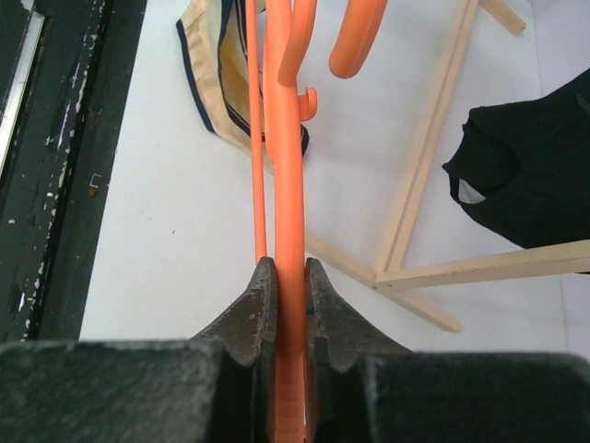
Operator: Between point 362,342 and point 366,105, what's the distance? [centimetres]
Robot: Straight-line distance, point 362,342 to point 366,105: 52.5 cm.
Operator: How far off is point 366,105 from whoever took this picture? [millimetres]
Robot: Relative to the camera, point 366,105 sits at a depth of 558 mm.
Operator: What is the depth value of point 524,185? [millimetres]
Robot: Relative to the camera, point 524,185 sits at a depth of 293 mm.
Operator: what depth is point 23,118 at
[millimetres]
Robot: The distance between the lens and point 23,118 is 372 mm.
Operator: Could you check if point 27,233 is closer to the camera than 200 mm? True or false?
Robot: false
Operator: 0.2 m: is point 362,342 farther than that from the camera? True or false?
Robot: false
